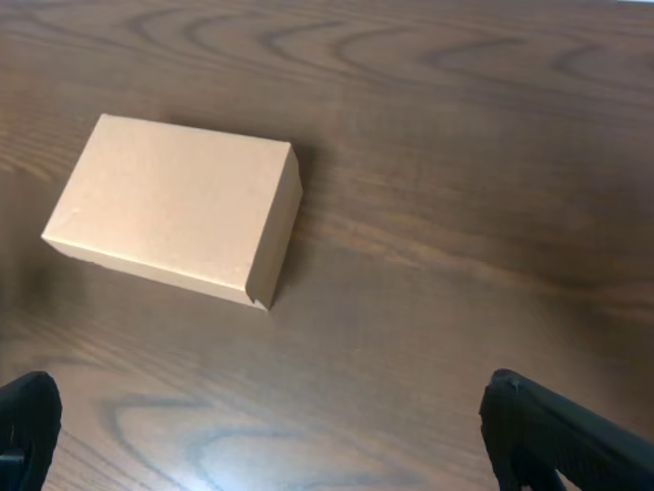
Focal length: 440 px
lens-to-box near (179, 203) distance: 37.6 cm.
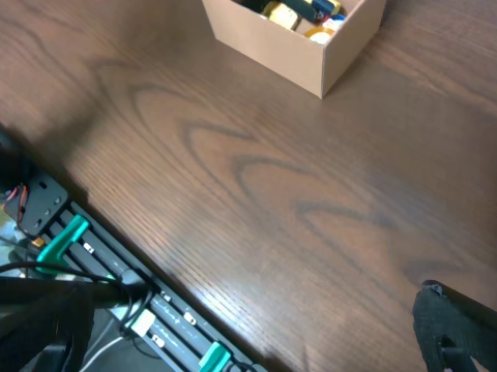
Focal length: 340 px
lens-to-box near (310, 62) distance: 39.0 cm.
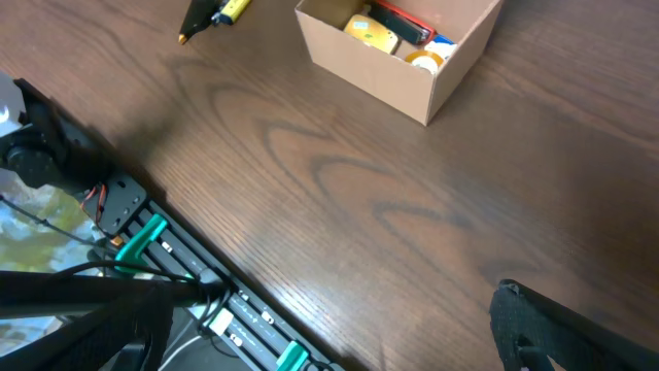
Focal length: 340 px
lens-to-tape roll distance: 43.4 cm.
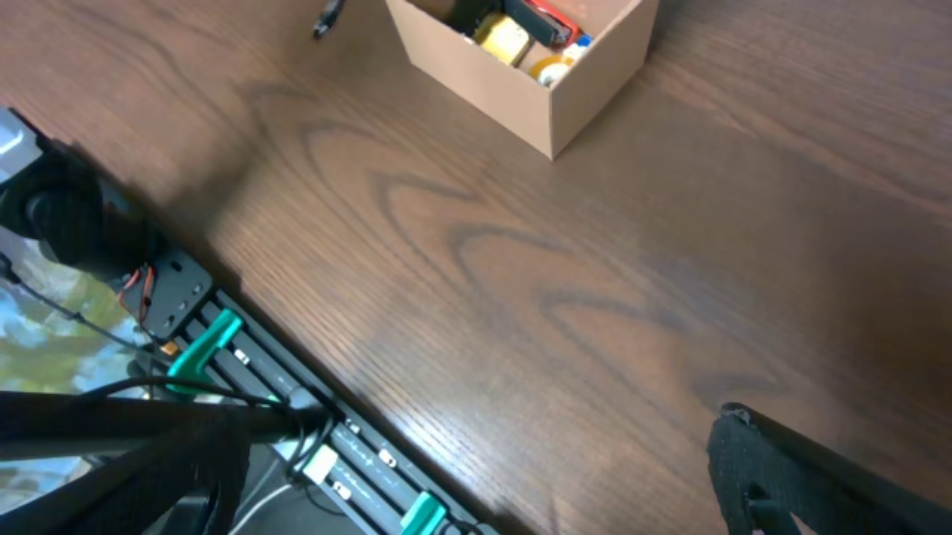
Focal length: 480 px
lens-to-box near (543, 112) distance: 38.5 cm.
